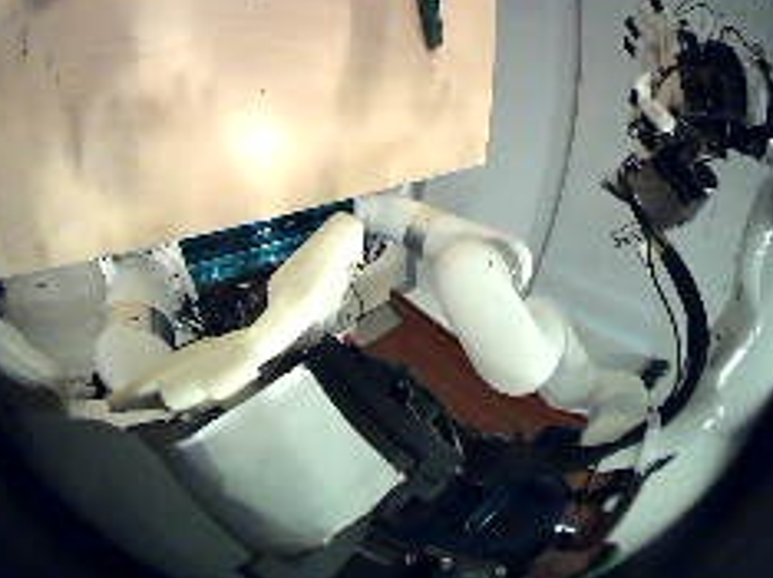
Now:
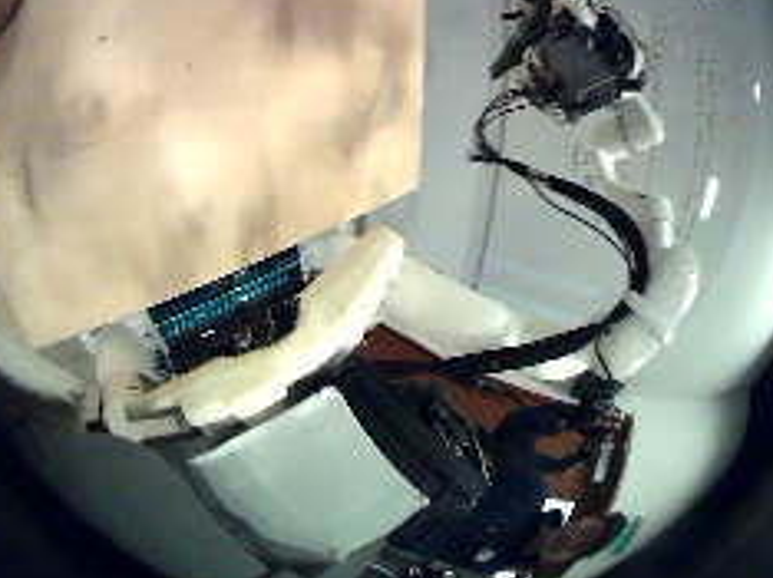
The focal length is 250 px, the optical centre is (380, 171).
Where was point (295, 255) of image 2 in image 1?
[348, 212]
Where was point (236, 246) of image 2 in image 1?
[289, 185]
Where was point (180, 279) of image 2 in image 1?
[221, 211]
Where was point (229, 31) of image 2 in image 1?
out of view
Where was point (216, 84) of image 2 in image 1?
[287, 11]
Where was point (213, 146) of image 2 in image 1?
[277, 73]
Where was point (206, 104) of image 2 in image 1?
[275, 29]
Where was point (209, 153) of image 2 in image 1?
[273, 79]
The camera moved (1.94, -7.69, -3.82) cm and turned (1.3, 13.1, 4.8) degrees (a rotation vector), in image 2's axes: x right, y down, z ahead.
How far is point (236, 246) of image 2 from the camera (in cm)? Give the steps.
In image 1: (289, 185)
Lens distortion: too large to triangulate
Depth by eye ~ 36.1 cm
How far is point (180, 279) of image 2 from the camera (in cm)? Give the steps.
In image 1: (221, 211)
Lens distortion: too large to triangulate
Depth by eye ~ 28.4 cm
